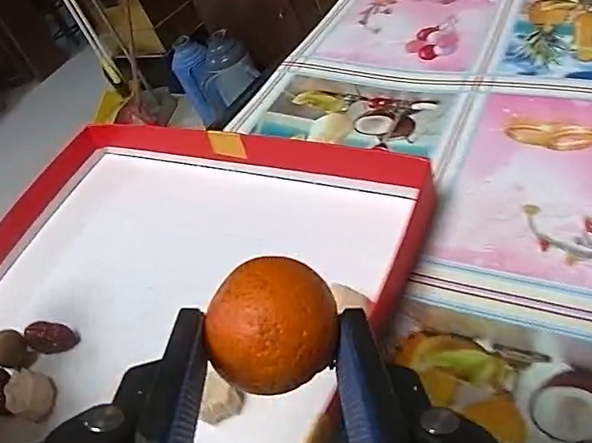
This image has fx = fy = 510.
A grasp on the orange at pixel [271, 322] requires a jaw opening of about 3.0 centimetres.
